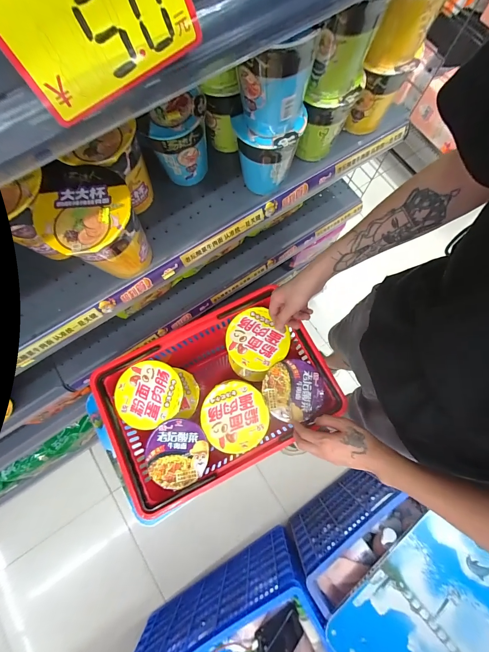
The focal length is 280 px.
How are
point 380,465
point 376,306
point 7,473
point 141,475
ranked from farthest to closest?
point 7,473
point 141,475
point 376,306
point 380,465

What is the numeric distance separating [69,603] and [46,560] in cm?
19.0

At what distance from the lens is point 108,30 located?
192 mm

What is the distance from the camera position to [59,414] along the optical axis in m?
0.85

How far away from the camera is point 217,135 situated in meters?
0.49

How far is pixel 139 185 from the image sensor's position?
444mm

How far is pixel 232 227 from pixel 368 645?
1113mm

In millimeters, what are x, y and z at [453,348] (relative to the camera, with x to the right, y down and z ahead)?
(223, 24, 301)

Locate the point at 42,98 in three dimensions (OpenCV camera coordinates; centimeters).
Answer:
(-14.2, -16.0, 19.9)

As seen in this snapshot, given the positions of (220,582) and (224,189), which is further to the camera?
(220,582)

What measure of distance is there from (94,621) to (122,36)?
1.66 metres

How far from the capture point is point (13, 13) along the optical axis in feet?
0.55

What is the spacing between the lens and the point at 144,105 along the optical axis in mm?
230

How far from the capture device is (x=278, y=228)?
0.75 meters

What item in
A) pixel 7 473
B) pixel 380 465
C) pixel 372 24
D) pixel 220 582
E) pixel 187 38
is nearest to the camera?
pixel 187 38

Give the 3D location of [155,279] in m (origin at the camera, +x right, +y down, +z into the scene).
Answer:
(-0.155, -0.081, 0.490)

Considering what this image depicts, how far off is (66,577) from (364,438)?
4.623 ft

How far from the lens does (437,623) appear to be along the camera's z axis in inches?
29.78

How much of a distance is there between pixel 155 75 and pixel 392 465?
1.750 feet

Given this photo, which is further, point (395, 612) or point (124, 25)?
point (395, 612)

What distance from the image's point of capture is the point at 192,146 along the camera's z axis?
0.43 m

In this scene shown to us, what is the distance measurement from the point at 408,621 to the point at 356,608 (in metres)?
0.14

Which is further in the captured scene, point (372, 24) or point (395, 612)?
point (395, 612)
